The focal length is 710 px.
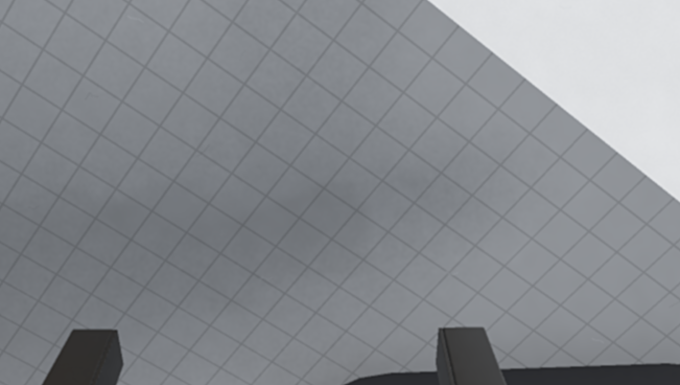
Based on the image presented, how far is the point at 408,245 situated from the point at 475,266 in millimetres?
24

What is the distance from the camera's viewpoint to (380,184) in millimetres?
223

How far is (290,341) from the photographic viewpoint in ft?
0.815

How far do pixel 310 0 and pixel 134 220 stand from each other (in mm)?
89

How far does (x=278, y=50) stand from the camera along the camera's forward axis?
0.669 ft

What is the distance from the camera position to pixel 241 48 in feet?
0.667

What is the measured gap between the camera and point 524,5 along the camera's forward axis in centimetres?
20.1

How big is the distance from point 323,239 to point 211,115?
0.054 m

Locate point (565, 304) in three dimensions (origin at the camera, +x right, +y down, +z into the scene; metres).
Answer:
(0.077, 0.038, 0.245)

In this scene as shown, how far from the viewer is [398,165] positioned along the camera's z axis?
22.1 cm

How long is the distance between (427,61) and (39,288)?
5.80 inches

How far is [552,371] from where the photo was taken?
0.254m

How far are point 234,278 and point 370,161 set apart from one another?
6.1cm

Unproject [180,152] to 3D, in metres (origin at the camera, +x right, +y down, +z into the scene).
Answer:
(-0.049, -0.012, 0.216)

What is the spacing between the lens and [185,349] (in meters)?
0.249

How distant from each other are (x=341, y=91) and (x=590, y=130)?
77mm

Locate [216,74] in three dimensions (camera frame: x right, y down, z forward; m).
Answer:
(-0.036, -0.034, 0.206)

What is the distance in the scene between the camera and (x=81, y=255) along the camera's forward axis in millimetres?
231
